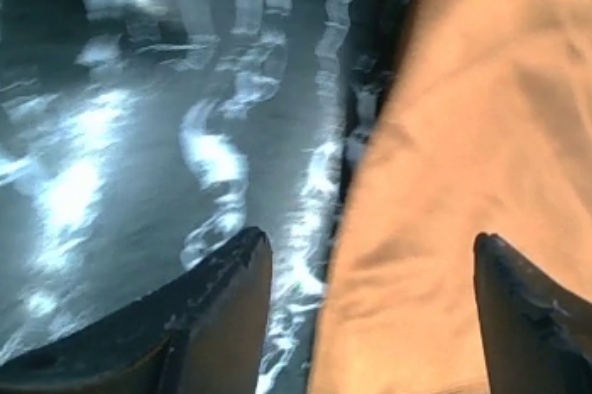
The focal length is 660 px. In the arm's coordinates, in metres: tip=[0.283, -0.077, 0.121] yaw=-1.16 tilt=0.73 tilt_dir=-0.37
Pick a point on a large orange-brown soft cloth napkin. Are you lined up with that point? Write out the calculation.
Large orange-brown soft cloth napkin: pixel (553, 117)
Where the gripper would land if lowered vertically: (209, 116)
Offset right in the picture ≈ 0.163 m
Offset up in the picture ≈ -0.022 m
Picture right, in the arm's axes = (cos(yaw), sin(yaw)) = (cos(-1.16), sin(-1.16)) = (0.399, -0.917)
Picture up, in the arm's axes = (-sin(yaw), cos(yaw)) = (0.917, 0.399)
Move = offset right × picture right + offset up × picture up = 0.163 × (0.399, -0.917) + (-0.022) × (0.917, 0.399) = (0.045, -0.158) m
New position = tip + move = (0.283, -0.077) + (0.045, -0.158) = (0.328, -0.235) m
Distance to move = √(0.045² + (-0.158)²) = 0.164 m
Lined up (within 0.02 m)? 0.164 ≥ 0.02, so no
